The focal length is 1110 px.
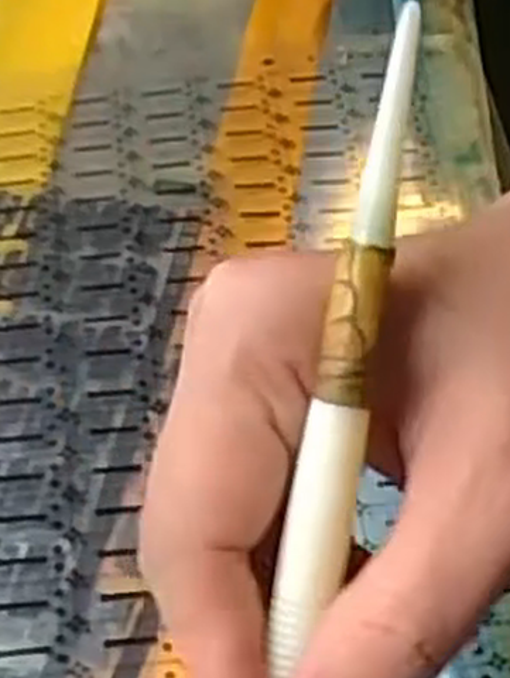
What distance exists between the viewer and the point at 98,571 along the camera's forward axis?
0.22 m

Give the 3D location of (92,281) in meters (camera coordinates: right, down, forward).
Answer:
(-0.039, -0.013, 0.272)

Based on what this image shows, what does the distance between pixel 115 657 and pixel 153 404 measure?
61 millimetres

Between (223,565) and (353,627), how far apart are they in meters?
0.02

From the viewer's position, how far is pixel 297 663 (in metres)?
0.17

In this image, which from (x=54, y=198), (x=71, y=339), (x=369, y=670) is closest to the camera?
(x=369, y=670)

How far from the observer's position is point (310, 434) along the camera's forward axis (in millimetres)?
177

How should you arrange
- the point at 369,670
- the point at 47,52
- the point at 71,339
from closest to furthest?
1. the point at 369,670
2. the point at 71,339
3. the point at 47,52

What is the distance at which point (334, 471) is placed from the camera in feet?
0.58

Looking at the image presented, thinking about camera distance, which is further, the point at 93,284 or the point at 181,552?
the point at 93,284

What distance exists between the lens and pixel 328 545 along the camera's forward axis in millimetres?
176

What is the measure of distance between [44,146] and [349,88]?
0.278ft

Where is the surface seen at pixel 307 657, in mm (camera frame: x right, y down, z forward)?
(8, 51, 172)

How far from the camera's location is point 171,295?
0.883 feet

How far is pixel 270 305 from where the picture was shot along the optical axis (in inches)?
7.15

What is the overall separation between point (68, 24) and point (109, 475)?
159 millimetres

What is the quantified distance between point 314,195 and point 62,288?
0.227 ft

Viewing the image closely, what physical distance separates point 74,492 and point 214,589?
69 millimetres

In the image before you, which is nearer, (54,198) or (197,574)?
(197,574)

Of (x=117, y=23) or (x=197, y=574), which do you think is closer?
(x=197, y=574)

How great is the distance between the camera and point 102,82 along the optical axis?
32.2cm

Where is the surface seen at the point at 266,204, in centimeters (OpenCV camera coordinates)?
(0.3, -3.4, 28.9)

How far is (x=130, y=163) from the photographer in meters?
0.30
